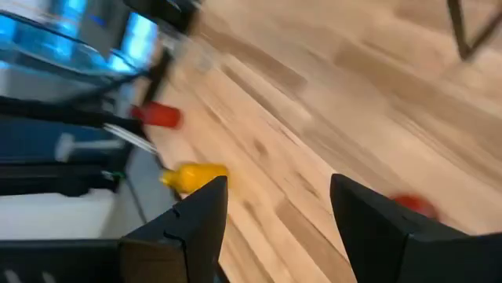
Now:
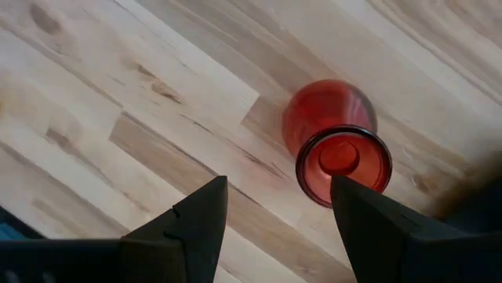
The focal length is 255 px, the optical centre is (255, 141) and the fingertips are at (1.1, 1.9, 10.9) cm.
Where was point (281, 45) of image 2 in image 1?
[382, 172]
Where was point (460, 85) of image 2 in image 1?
out of view
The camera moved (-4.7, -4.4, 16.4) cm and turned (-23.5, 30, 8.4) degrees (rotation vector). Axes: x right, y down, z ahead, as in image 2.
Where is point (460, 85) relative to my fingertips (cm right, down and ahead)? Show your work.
Match in image 1: out of view, so can't triangulate
Depth ≈ 18.9 cm
Right of the camera ≈ 15.4 cm
Down from the camera ≈ -4.2 cm
Offset = (right, down, depth) - fingertips = (15.4, -4.2, 18.9) - (1.1, 1.9, 10.9) = (14.3, -6.1, 8.0) cm
If I closed now, would that point be between the fingertips? no
